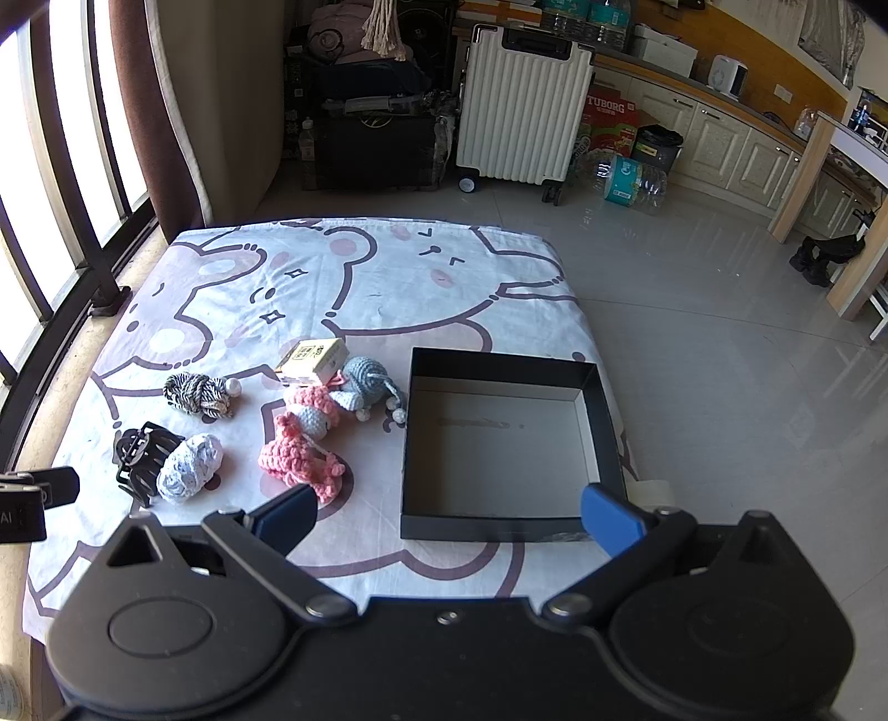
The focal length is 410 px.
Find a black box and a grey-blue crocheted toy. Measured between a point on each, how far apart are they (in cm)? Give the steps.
Black box: at (506, 436), depth: about 43.0 cm
Grey-blue crocheted toy: at (368, 381), depth: about 40.3 cm
Offset across the image: about 15.2 cm
Depth offset = 43.0 - 40.3 = 2.7 cm
Total distance = sqrt(offset across the image^2 + depth offset^2) = sqrt(15.2^2 + 2.7^2) = 15.4 cm
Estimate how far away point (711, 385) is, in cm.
76.1
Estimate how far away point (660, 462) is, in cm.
62.9
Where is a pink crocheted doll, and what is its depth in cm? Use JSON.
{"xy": [291, 459], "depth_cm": 34.0}
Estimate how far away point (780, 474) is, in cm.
63.1
